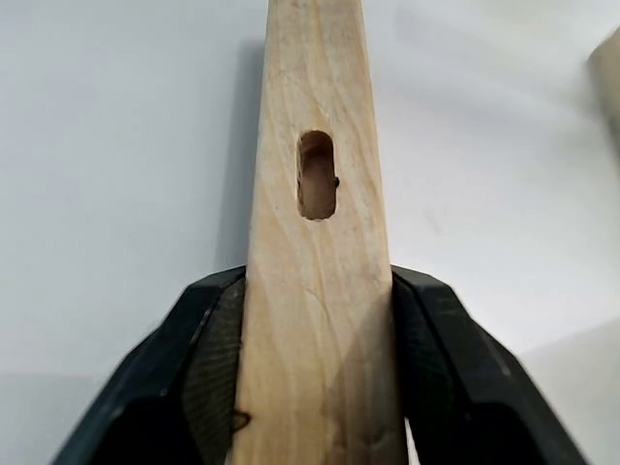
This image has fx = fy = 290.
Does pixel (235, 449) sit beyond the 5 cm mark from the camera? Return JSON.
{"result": true}
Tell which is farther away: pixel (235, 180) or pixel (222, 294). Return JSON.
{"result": "pixel (235, 180)"}
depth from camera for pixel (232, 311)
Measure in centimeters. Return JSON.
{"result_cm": 7.3}
